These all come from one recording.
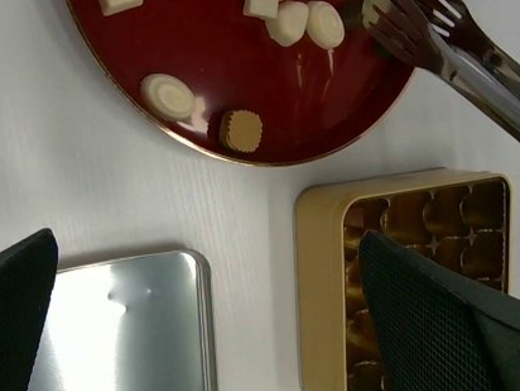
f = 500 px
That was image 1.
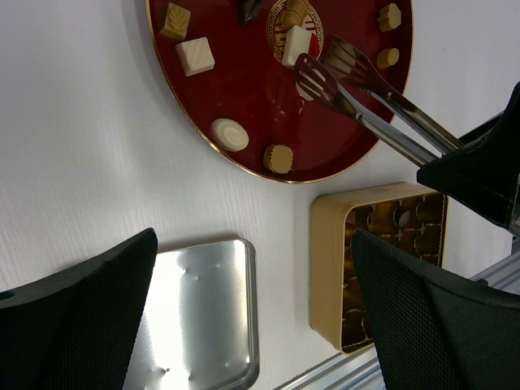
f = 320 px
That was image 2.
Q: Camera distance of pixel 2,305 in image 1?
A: around 107 mm
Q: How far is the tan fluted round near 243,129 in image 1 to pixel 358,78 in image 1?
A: around 121 mm
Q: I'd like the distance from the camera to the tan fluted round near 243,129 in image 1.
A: around 338 mm
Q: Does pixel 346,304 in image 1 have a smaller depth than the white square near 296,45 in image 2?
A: no
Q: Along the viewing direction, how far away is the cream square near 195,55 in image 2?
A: around 268 mm
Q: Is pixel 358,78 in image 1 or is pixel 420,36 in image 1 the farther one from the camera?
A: pixel 358,78 in image 1
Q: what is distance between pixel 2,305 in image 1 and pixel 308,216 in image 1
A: around 287 mm
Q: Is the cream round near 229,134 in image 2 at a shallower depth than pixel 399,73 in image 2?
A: yes
